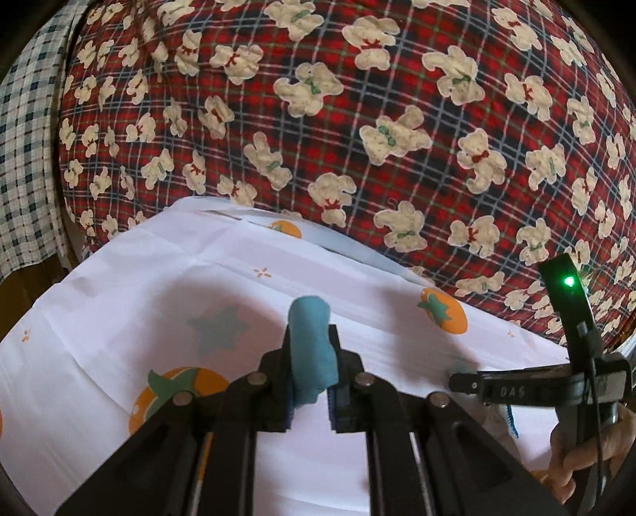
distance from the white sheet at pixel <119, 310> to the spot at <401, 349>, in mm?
277 millimetres.
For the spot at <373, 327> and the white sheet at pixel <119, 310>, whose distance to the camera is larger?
The spot at <373, 327>.
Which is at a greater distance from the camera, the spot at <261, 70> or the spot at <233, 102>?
The spot at <233, 102>.
